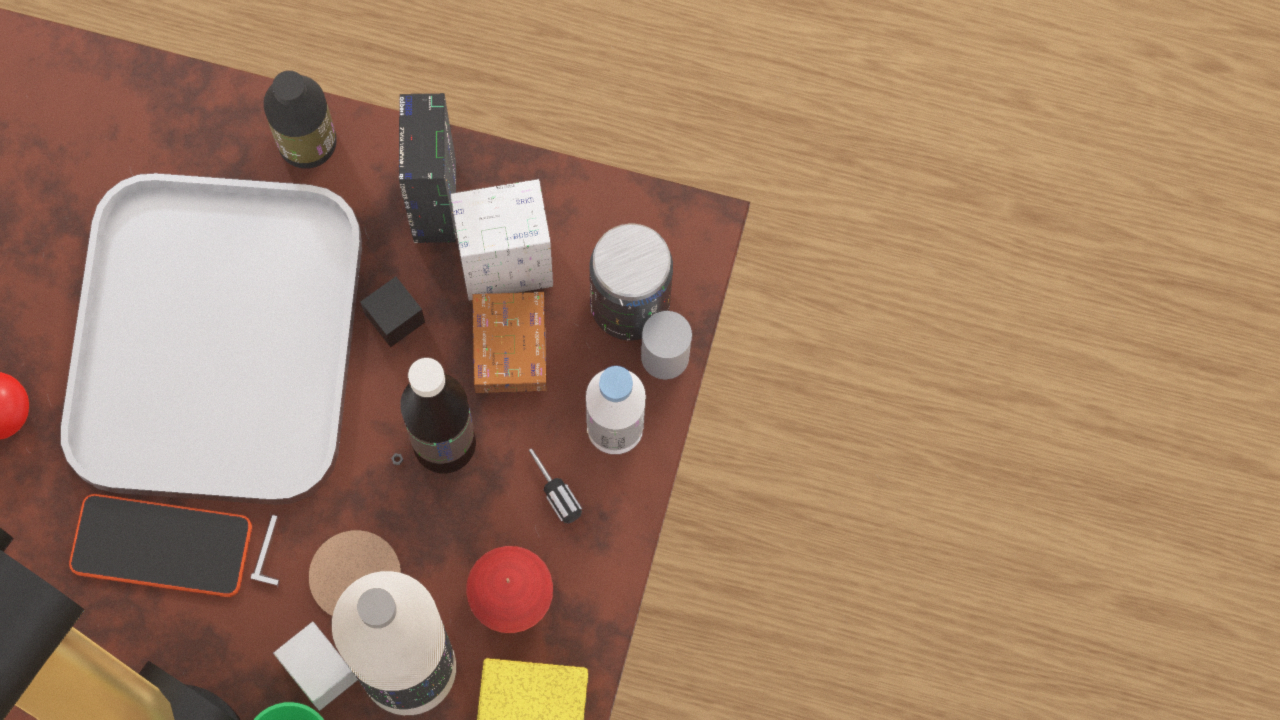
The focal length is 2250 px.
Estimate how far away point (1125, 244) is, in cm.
307.6
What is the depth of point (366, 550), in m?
2.102
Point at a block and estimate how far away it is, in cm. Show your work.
Position in the image: (315, 666)
Edge pixels: (293, 638), (338, 694)
Apparent span = sqrt((338 - 293)^2 + (694 - 638)^2) = 72 px
Physical span ≈ 6.5 cm
Depth = focal length * physical span / apparent span = 2250 * 6.5 / 72 = 203.1 cm
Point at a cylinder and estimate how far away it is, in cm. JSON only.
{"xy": [666, 344], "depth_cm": 209.4}
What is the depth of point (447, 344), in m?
2.165
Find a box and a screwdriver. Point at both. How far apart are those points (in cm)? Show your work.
Box: at (503, 238), depth ≈ 206.0 cm
Screwdriver: at (559, 496), depth ≈ 210.2 cm
Difference in the image plane ≈ 24.4 cm
Depth difference = 210.2 - 206.0 = 4.2 cm
Total distance = sqrt(difference in the image plane^2 + depth difference^2) = sqrt(24.4^2 + 4.2^2) = 24.8 cm
